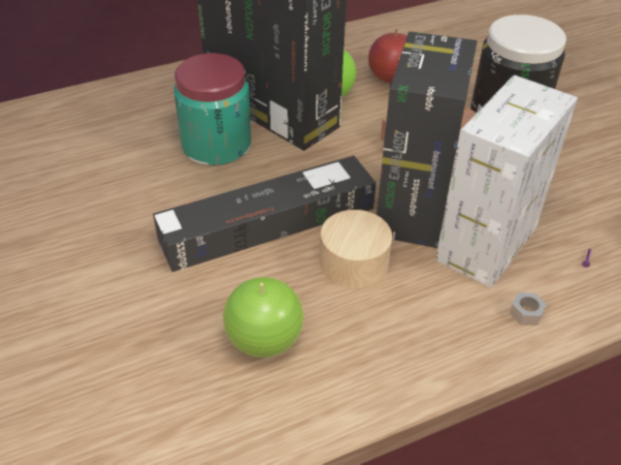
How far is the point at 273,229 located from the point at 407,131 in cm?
16.3

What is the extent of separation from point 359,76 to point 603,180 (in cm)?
31.5

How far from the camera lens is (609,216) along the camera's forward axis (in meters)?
0.743

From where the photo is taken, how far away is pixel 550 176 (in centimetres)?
67.6

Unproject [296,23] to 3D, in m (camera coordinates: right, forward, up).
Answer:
(-0.014, 0.711, 0.202)

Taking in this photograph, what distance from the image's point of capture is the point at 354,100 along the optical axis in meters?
0.883

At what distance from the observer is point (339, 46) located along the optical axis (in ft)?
2.502

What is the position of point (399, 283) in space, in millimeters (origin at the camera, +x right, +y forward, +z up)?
(81, 676, -47)

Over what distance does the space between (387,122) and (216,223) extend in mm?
181

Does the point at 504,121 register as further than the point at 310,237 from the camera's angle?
No

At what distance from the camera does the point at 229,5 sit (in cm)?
76.7

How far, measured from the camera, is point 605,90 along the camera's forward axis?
902mm

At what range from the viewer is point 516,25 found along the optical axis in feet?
2.599

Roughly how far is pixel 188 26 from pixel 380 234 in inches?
75.36

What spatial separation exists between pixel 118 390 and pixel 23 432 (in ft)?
0.252

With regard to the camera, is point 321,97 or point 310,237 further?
point 321,97

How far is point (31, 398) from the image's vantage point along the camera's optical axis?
58.2cm

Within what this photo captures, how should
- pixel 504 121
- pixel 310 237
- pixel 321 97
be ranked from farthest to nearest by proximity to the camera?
pixel 321 97 > pixel 310 237 > pixel 504 121

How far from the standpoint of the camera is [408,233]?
2.309 feet

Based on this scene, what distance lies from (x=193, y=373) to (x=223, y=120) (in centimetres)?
27.2

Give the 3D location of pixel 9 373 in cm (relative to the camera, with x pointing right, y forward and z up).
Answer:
(-24.8, 59.9, -11.6)

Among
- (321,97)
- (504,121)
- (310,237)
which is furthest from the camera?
(321,97)
